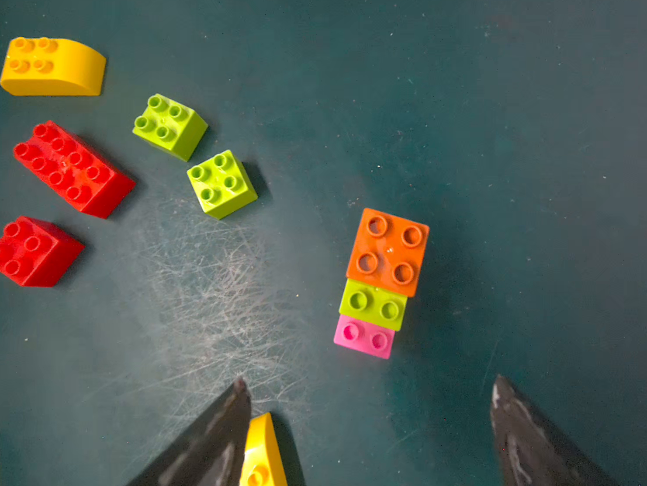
For the TCP to aim directly at the orange square, the required in-plane correction is 0.5 inches to the right and 0.8 inches up.
The side offset from the fingertips to the yellow brick near (48, 67) works out to 9.3 inches to the left.
In the gripper's camera frame, the direction toward the yellow brick near (48, 67) is up.
The forward distance from the fingertips along the gripper's axis to the orange square is 2.2 inches.
Moving straight along its axis, the tool tip reaches the level of the yellow brick near (48, 67) after 7.2 inches.
